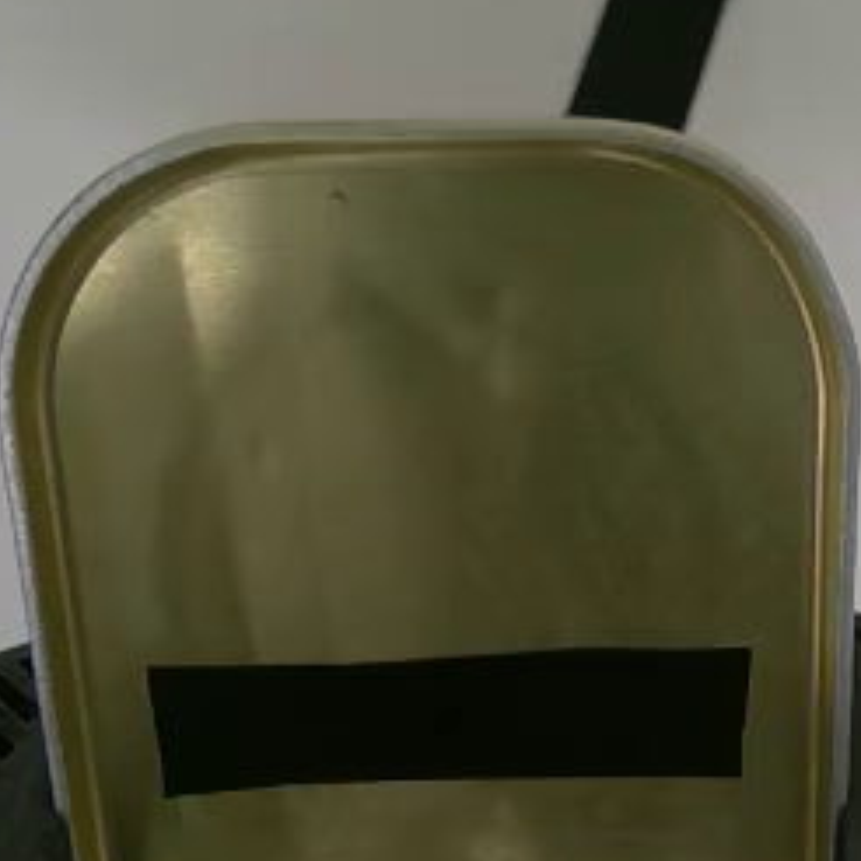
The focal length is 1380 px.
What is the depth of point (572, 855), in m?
0.094
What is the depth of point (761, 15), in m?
0.228
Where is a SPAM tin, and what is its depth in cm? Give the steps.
Location: (435, 498)
Edges: (50, 764), (845, 764)
Span in pixels = 845 − 50 = 795 px
Real span ≈ 5.4 cm
Distance = focal length × real span / span in pixels = 1380 × 5.4 / 795 = 9.4 cm
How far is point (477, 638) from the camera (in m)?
0.092
